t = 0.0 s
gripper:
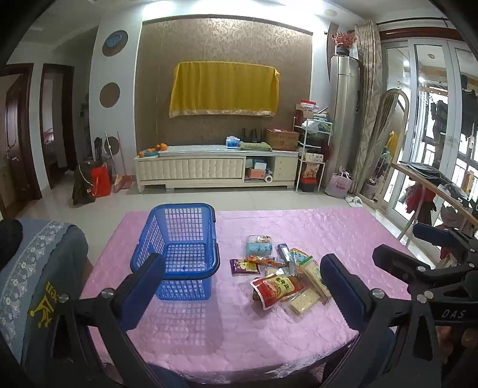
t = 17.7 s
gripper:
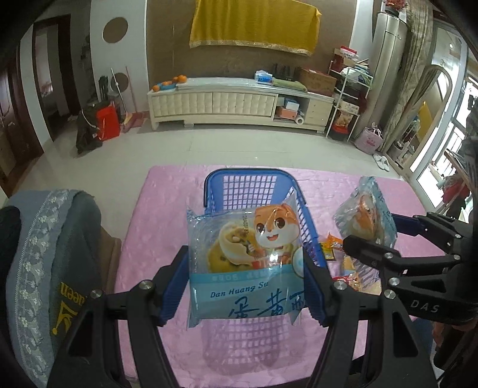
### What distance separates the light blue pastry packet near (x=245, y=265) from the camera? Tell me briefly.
The light blue pastry packet near (x=245, y=265) sits about 10.4 cm away.

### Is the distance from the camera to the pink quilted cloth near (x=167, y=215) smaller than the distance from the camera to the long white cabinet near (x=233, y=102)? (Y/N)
Y.

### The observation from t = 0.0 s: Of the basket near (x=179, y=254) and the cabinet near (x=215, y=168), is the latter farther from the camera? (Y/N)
Y.

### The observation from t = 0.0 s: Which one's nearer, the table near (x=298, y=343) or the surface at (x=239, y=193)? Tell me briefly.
That would be the table near (x=298, y=343).

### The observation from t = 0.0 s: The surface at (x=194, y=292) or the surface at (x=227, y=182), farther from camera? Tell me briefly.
The surface at (x=227, y=182), it's more distant.

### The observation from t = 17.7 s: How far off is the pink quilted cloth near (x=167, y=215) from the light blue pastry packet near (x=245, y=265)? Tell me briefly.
The distance is about 35.3 cm.

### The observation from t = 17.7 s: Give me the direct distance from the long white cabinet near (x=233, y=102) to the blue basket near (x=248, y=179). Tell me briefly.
roughly 120.5 cm

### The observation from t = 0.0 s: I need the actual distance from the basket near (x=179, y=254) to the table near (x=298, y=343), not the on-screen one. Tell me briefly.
Best guess: 38.7 cm.

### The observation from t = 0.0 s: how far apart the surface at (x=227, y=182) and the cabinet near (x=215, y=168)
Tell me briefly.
That's roughly 18.5 cm.

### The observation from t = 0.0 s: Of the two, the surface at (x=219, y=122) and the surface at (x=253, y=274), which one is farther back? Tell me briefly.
It would be the surface at (x=219, y=122).

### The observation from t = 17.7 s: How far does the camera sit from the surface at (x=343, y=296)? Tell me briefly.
Close to 6.8 cm.

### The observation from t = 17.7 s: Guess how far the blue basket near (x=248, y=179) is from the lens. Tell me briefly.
The depth is 35.7 cm.

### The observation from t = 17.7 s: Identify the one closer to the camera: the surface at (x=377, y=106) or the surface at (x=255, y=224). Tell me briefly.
The surface at (x=255, y=224) sits closer.

